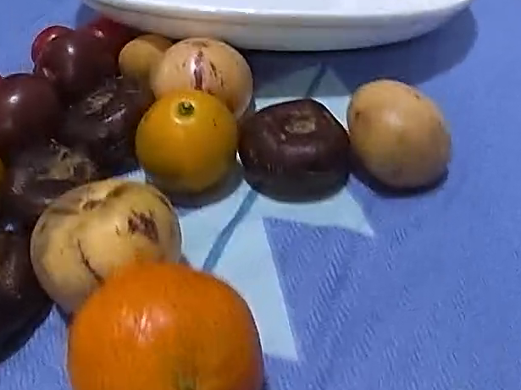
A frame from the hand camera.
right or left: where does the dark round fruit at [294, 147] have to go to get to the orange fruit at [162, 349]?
Left.
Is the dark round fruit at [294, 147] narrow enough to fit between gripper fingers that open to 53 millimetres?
Yes.
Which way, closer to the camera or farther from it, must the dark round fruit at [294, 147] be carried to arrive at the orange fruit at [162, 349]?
Closer.
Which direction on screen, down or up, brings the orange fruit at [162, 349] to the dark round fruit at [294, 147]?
Up.
